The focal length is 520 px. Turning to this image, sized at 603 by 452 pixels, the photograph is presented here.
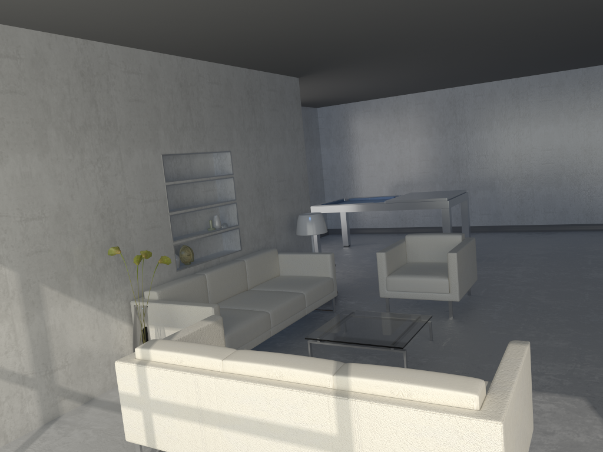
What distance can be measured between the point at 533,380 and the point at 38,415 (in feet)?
10.3

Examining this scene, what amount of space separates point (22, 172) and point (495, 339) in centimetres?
355

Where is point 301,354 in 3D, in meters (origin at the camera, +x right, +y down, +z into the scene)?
(0.00, 1.02, 4.13)

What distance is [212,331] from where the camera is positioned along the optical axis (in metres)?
3.22

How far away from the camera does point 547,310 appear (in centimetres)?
462

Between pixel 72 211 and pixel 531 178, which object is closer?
pixel 72 211

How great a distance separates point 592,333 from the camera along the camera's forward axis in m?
3.99

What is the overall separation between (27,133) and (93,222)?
2.40 ft

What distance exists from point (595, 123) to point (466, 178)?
82.0 inches

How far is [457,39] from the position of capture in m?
4.87

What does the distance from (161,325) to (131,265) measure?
1.77ft

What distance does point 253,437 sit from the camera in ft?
7.49

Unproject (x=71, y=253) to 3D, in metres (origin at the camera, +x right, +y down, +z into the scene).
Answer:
(-1.56, 0.19, 3.54)

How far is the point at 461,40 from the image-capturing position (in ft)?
16.3

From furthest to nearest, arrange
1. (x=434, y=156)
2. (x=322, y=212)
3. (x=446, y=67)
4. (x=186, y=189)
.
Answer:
(x=434, y=156)
(x=322, y=212)
(x=446, y=67)
(x=186, y=189)

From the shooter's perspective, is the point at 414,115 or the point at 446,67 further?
the point at 414,115

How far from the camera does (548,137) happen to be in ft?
27.1

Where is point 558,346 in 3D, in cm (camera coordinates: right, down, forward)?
(187, 88, 380)

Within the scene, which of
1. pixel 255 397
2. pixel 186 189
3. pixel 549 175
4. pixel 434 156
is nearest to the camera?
pixel 255 397

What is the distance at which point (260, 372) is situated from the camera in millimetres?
2292

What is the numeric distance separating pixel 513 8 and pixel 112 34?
2.94 m

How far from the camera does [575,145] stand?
8.09 meters

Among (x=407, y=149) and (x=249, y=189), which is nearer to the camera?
(x=249, y=189)
